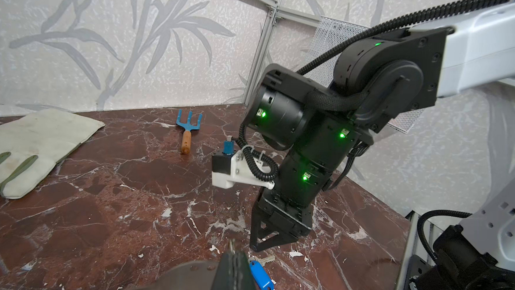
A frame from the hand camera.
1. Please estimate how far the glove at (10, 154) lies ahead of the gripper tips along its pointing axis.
I'd say 228 mm.
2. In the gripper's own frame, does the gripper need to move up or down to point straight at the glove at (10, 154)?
Go down.
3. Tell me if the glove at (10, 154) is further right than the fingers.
No.
